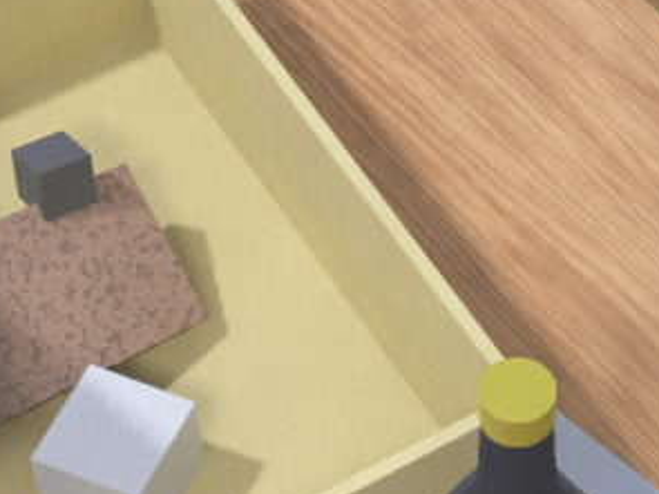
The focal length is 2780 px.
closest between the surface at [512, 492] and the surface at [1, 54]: surface at [512, 492]
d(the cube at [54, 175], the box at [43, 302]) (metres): 0.06
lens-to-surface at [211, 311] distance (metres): 1.46
